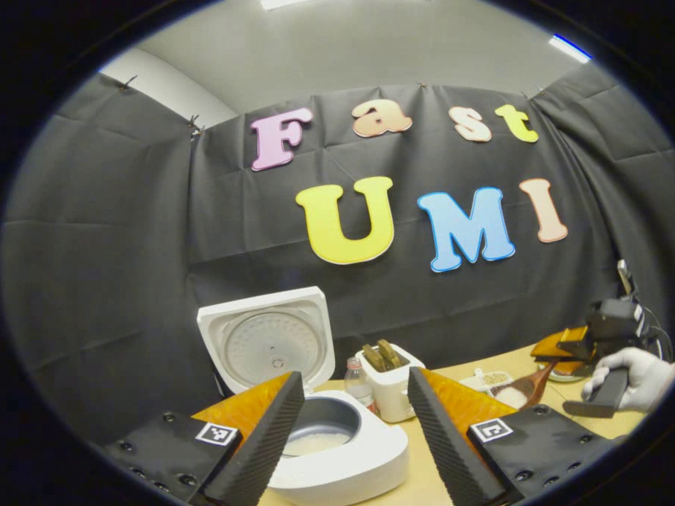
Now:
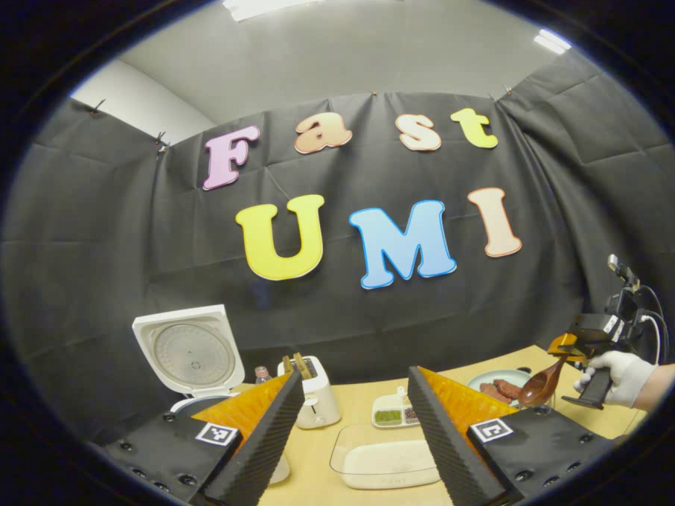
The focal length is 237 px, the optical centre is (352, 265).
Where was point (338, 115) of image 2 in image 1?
[394, 103]
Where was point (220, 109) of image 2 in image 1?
[248, 97]
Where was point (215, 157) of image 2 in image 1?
[264, 137]
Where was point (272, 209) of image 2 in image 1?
[337, 190]
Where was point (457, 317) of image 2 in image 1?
[516, 300]
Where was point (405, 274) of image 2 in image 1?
[472, 258]
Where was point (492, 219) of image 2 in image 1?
[542, 208]
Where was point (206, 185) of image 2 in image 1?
[256, 166]
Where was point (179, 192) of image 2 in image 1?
[223, 173]
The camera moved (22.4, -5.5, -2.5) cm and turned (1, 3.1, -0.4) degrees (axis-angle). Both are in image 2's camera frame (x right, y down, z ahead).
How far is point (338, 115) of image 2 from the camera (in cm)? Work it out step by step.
Same point in image 1: (394, 103)
Lens distortion: too large to triangulate
Depth by eye ≈ 94.0 cm
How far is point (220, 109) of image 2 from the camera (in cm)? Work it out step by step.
Same point in image 1: (248, 97)
Lens distortion: too large to triangulate
Depth by eye ≈ 188.7 cm
